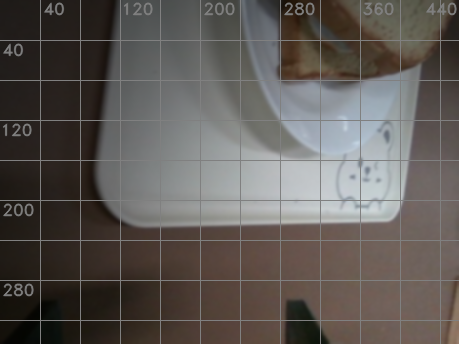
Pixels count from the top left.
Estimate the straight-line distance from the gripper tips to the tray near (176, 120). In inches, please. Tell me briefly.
Around 4.5 inches, I'd say.
